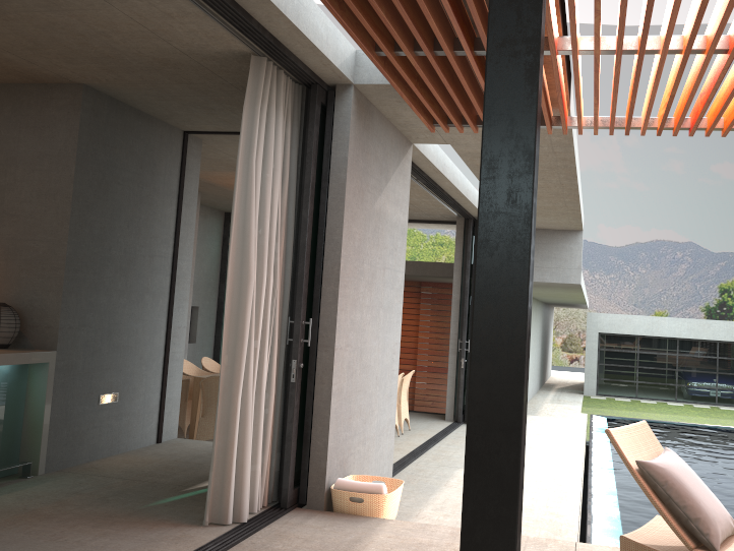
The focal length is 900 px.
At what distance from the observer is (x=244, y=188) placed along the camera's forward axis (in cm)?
567

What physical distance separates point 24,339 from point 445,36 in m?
4.13

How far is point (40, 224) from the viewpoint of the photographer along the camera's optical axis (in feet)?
22.6

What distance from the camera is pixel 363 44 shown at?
4.73 m

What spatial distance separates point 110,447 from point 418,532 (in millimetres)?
3096

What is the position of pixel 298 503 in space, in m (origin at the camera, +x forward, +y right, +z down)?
(6.30, -0.47, 1.57)

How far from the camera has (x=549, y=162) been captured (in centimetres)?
896

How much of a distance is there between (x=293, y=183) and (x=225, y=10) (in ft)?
5.77

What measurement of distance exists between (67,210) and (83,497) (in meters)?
2.14

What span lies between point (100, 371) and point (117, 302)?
0.59 m

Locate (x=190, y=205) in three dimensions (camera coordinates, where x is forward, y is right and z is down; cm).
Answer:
(882, -173, -69)

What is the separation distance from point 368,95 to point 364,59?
368 millimetres

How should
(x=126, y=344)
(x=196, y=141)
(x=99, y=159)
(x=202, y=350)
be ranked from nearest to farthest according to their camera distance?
1. (x=99, y=159)
2. (x=126, y=344)
3. (x=196, y=141)
4. (x=202, y=350)

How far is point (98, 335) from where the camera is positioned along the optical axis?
24.1 ft

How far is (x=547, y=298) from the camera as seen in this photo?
26.0m

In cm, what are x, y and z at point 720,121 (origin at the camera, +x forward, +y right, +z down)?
(630, 250, -109)

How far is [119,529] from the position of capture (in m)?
5.33

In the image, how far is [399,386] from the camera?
12400 millimetres

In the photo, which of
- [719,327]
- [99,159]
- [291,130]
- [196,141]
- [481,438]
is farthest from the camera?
[719,327]

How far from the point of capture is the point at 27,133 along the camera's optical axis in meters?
6.96

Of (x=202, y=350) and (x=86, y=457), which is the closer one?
(x=86, y=457)

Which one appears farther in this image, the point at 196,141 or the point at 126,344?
the point at 196,141

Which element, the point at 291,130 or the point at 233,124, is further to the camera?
the point at 233,124
